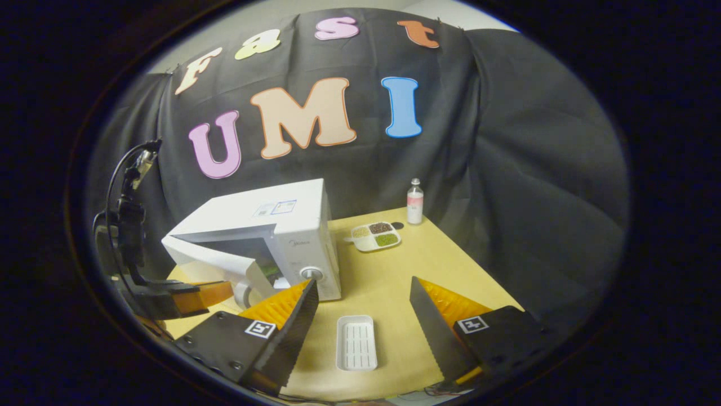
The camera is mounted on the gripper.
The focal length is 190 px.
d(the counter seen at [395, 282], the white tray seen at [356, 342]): 21 cm
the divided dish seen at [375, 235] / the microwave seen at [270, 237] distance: 38 cm
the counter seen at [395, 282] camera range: 43 cm
